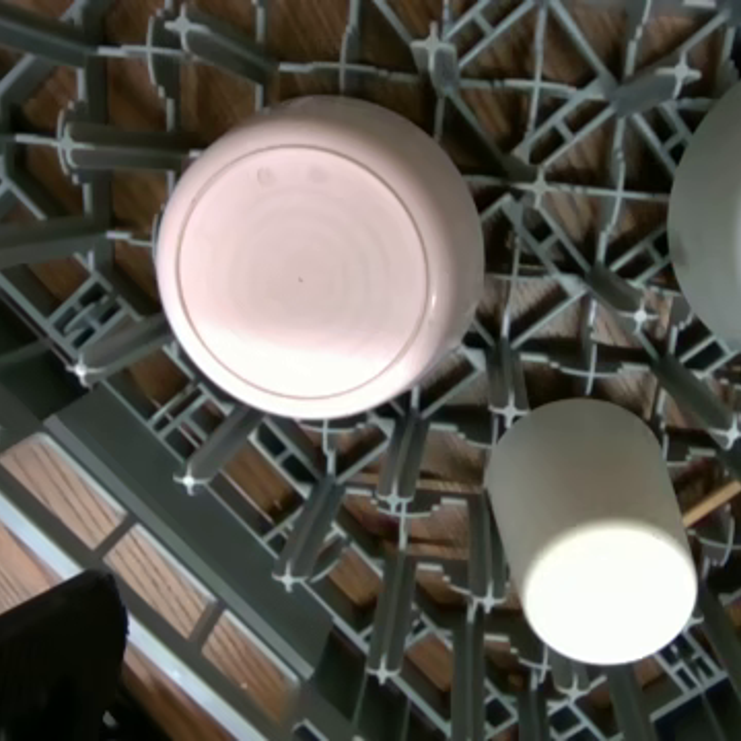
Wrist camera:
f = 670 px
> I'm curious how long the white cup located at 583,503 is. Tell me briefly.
The span of the white cup located at 583,503 along its longest direction is 99 mm.
